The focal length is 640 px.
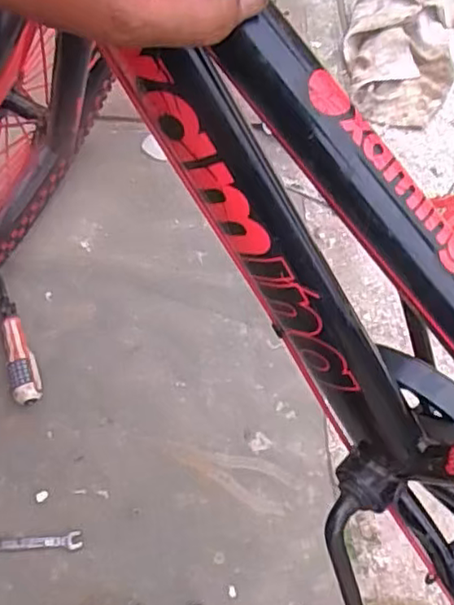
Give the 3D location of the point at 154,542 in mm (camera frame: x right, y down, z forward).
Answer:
(-80, 264, 726)

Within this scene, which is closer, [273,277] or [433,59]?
[273,277]

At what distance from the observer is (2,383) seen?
785mm

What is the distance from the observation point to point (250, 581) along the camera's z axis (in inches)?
28.38

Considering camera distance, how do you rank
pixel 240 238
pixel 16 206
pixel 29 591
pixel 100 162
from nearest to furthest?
1. pixel 240 238
2. pixel 29 591
3. pixel 16 206
4. pixel 100 162

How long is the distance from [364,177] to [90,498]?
58.0cm

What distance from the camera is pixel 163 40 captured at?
0.866ft

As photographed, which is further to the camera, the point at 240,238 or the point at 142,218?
the point at 142,218

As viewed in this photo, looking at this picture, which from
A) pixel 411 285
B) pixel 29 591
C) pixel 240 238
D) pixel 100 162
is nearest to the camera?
pixel 411 285

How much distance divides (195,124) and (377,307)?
57.2 centimetres

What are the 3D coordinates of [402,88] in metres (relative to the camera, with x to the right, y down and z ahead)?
(0.268, -0.328, 0.952)

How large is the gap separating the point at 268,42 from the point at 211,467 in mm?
573

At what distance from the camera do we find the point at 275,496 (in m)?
0.75

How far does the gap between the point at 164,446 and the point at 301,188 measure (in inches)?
15.81

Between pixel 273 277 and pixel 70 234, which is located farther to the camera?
pixel 70 234

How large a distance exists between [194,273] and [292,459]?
265 mm

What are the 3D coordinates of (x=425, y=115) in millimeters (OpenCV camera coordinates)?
(300, -283, 946)

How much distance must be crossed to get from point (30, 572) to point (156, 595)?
138 millimetres

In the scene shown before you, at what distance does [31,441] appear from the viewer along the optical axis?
76.3 cm

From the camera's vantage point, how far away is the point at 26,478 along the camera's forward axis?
0.75 m

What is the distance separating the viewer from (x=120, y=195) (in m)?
0.89

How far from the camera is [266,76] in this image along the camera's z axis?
278 mm

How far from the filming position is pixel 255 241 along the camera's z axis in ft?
1.27
